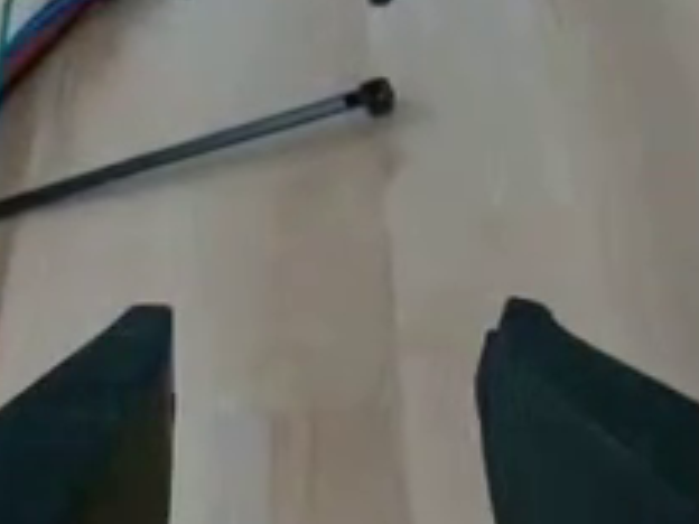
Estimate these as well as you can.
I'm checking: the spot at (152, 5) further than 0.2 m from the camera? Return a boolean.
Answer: true
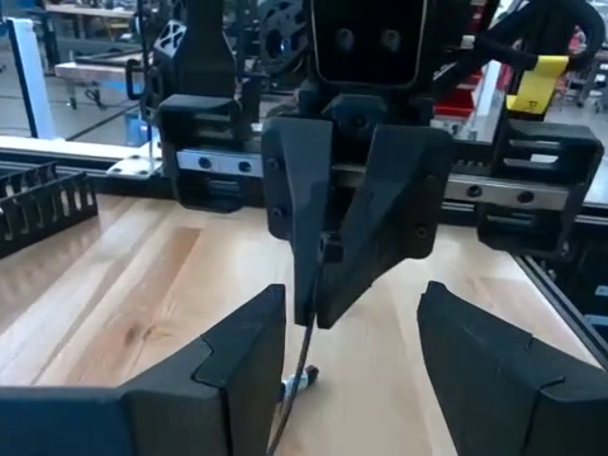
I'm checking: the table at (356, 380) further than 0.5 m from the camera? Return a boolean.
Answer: false
